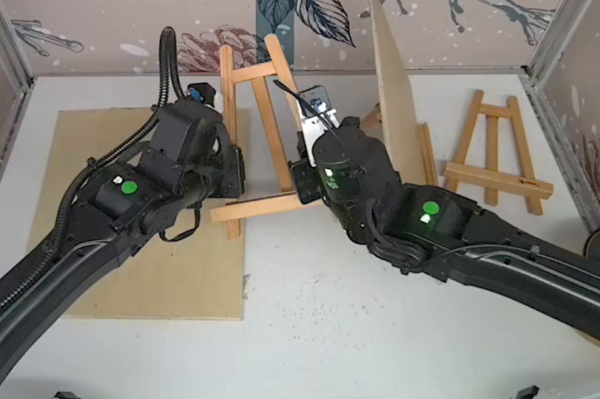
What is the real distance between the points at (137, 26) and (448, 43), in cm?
69.6
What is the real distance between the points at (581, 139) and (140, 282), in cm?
91.5
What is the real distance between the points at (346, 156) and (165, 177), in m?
0.190
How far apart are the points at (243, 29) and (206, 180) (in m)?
0.623
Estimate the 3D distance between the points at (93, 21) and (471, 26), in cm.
83.0
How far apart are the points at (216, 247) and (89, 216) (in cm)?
46.4
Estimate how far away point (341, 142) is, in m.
0.541
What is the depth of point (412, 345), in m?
0.856
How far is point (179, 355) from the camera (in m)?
0.863
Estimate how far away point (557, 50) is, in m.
1.195
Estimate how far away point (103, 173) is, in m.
0.540
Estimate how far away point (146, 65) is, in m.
1.257
